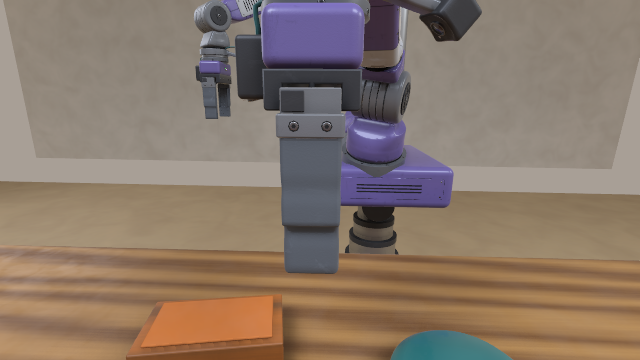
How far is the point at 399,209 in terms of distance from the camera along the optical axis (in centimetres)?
306.7

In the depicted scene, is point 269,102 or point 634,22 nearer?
point 269,102

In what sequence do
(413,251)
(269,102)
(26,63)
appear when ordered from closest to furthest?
(269,102) < (413,251) < (26,63)

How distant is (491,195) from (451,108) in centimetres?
181.2

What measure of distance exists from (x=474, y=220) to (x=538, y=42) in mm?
3435

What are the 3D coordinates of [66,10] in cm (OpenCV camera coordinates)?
(-366.9, -245.3, 463.6)

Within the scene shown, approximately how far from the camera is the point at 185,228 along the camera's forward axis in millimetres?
2553

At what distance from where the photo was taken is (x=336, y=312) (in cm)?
39.0

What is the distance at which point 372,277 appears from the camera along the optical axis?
0.467 meters

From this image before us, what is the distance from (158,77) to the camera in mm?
4843

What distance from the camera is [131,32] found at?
4.692m

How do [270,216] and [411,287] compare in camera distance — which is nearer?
[411,287]

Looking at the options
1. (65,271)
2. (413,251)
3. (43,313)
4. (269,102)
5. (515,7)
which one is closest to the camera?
(269,102)

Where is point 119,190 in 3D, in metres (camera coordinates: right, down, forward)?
(-2.206, 0.116, 3.524)

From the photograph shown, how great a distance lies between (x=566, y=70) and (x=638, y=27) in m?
1.061

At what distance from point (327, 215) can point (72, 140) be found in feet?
20.925

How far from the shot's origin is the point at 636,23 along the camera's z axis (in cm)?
451.5

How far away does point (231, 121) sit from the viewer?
4.985 metres

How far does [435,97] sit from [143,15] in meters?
4.444

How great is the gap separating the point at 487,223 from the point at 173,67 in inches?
183.25

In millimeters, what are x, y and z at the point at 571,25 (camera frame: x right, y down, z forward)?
(3564, -2190, 4539)

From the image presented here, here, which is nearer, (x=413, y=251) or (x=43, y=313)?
(x=43, y=313)

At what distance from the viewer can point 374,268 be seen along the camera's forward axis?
0.492 metres
